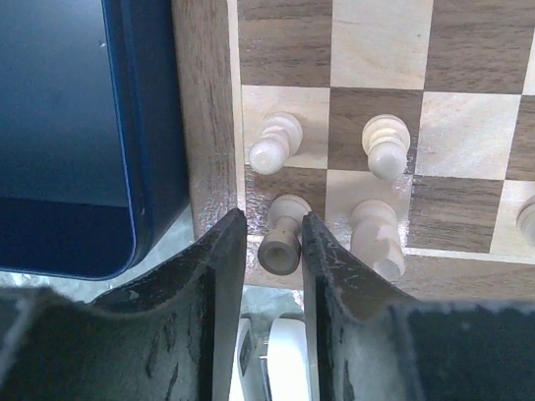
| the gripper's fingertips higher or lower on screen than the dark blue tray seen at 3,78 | lower |
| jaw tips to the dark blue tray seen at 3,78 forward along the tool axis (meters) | 0.067 |
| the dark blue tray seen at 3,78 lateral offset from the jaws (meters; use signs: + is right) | -0.122 |
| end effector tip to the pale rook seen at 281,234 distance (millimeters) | 8 |
